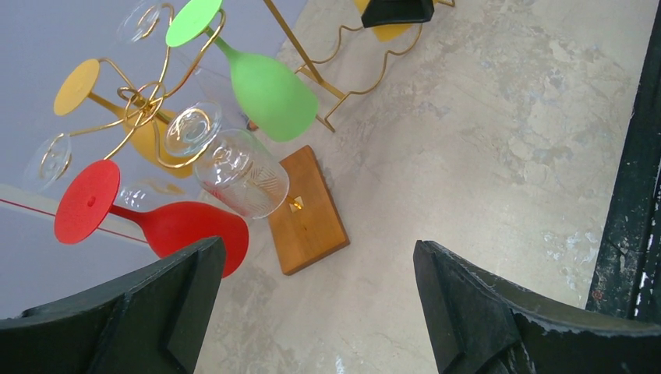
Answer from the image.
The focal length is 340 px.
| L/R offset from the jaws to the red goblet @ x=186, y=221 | left by 14.4 cm |
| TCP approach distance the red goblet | 12.2 cm |
